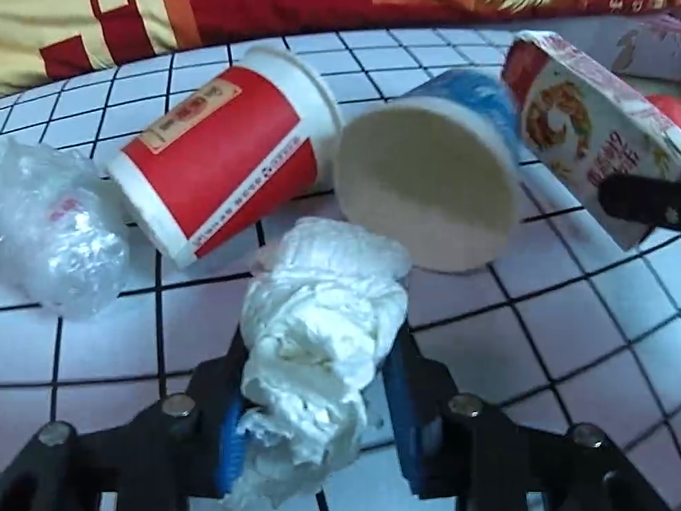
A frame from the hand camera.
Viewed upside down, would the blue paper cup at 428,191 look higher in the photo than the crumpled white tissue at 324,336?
No

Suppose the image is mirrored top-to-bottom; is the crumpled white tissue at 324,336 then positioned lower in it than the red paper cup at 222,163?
No

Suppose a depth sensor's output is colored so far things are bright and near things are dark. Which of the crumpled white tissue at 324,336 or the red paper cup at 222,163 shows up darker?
The crumpled white tissue

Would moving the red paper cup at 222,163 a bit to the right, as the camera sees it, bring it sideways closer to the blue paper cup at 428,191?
Yes

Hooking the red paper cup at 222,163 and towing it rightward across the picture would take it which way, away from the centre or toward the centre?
Toward the centre

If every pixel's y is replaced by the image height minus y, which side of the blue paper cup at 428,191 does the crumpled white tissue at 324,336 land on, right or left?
Left

